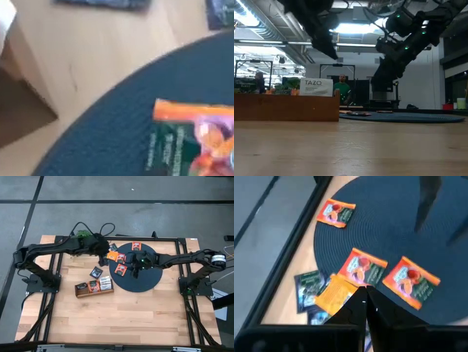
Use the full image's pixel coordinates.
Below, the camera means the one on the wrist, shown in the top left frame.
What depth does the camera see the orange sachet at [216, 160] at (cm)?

Roughly 19.2 centimetres.

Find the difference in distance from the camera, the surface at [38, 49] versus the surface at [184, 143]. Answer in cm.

Roughly 7.3 centimetres.

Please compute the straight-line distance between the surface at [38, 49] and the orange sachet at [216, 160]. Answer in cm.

Roughly 15.2 centimetres.

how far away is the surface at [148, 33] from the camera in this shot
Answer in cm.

Roughly 25.9 centimetres.

